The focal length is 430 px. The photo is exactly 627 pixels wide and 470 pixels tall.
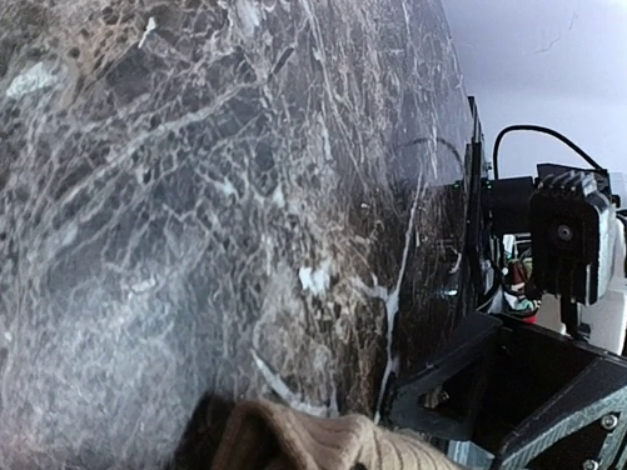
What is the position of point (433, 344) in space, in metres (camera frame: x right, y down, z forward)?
(0.073, 0.067, 0.250)

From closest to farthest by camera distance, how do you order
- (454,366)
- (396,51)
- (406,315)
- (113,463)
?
(113,463)
(454,366)
(406,315)
(396,51)

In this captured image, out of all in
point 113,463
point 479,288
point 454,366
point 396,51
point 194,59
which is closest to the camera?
point 113,463

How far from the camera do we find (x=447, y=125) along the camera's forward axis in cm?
35.0

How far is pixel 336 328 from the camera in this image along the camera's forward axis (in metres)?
0.137

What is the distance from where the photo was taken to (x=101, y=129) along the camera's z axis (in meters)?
0.067

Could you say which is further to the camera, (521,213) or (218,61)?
(521,213)

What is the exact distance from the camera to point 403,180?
8.57 inches

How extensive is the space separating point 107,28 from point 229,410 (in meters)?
0.083

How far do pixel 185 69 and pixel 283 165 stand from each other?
41 mm

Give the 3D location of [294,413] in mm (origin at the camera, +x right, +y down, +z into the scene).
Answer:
(-4, 40, 91)

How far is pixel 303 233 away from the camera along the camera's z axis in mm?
125

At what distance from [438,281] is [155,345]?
22.6 centimetres

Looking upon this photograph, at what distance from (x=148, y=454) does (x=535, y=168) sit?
2.202 ft

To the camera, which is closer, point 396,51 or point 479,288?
point 396,51

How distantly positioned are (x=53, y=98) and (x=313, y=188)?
0.280ft

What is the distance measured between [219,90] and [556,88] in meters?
0.592

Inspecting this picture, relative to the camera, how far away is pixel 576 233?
0.152 m

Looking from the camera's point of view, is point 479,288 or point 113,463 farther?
point 479,288

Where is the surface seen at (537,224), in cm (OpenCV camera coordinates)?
(9.6, -0.5, 16.7)

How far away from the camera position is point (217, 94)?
9.5 cm

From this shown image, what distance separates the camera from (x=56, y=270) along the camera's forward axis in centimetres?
5.8

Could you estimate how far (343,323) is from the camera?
144mm
